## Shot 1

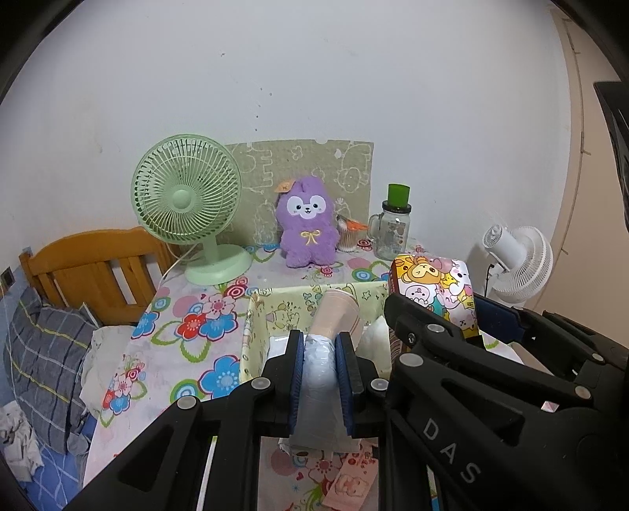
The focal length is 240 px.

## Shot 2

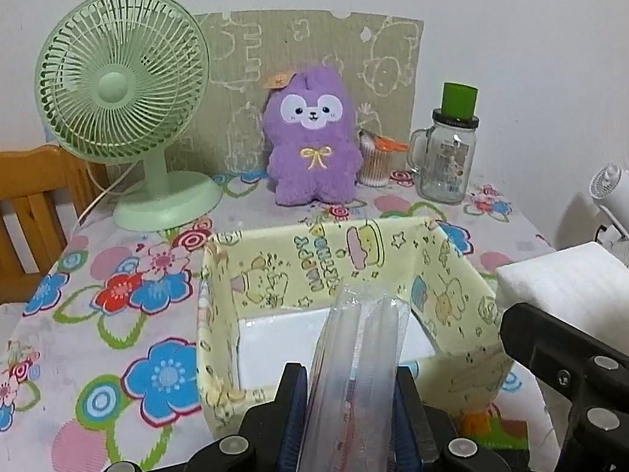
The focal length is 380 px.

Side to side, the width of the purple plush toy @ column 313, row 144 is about 5in.
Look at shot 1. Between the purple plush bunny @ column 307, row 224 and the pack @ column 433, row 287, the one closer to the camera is the pack.
